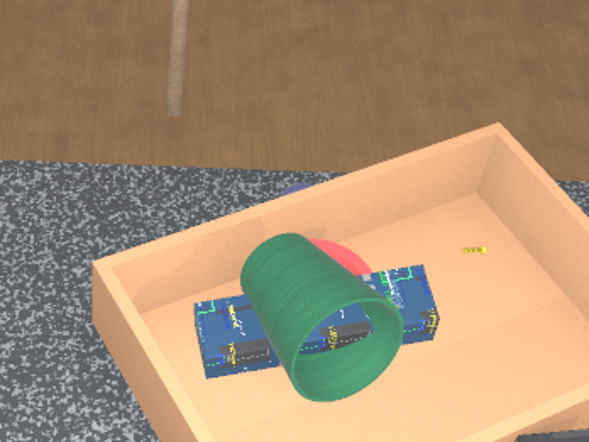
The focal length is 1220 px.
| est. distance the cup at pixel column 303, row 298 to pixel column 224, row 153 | 139.4 centimeters. |
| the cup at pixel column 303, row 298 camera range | 83.2 centimeters. |
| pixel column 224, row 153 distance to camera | 220.9 centimeters. |
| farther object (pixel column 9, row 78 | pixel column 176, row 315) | Pixel column 9, row 78. |
